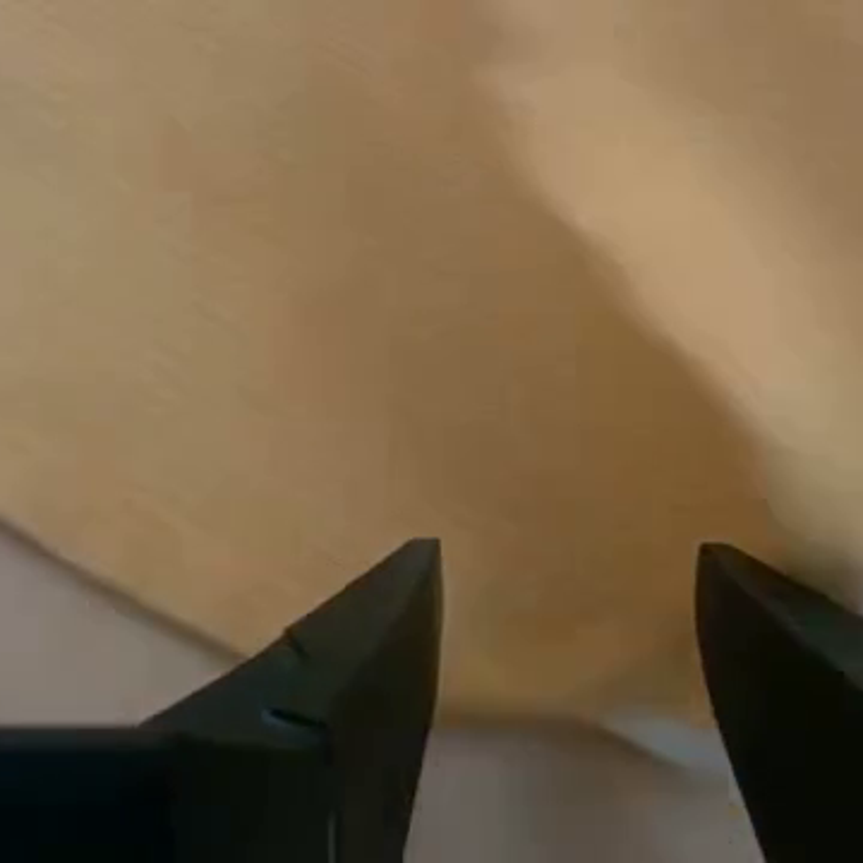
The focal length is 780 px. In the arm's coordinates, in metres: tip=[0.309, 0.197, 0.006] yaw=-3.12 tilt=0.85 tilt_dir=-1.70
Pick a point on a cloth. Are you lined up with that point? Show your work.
Cloth: at (276, 284)
Spot straight below the gripper: (548, 603)
Gap right in the picture ~ -0.051 m
Gap up in the picture ~ 0.058 m
Picture right, in the arm's axes = (cos(yaw), sin(yaw)) = (cos(-3.12), sin(-3.12)) = (-1.000, -0.022)
Picture up, in the arm's axes = (-sin(yaw), cos(yaw)) = (0.022, -1.000)
Move = gap right * picture right + gap up * picture up = -0.051 * (-1.000, -0.022) + 0.058 * (0.022, -1.000) = (0.052, -0.057) m
New position = tip + move = (0.309, 0.197) + (0.052, -0.057) = (0.361, 0.140) m
Distance to move = sqrt(0.052**2 + (-0.057)**2) = 0.077 m
Lined up (within 0.02 m)? 0.077 >= 0.02, so no
